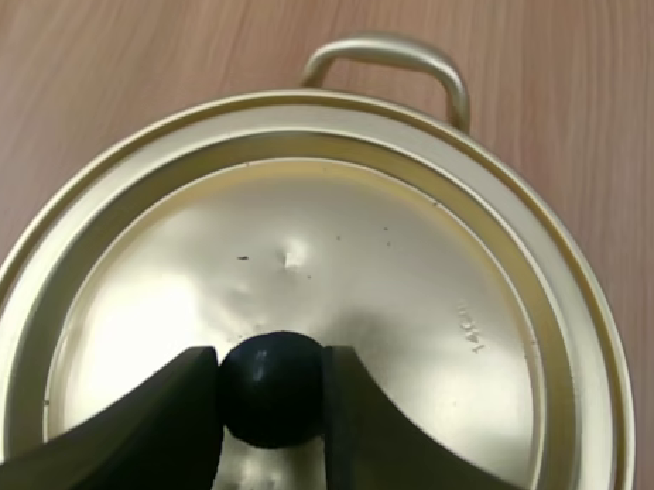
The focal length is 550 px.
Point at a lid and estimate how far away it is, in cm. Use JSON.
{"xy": [343, 219], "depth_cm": 15.4}
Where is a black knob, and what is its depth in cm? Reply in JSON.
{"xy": [271, 377], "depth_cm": 11.5}
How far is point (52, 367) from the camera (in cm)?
15.2
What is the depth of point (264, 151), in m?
0.16
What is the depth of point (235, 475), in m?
0.13
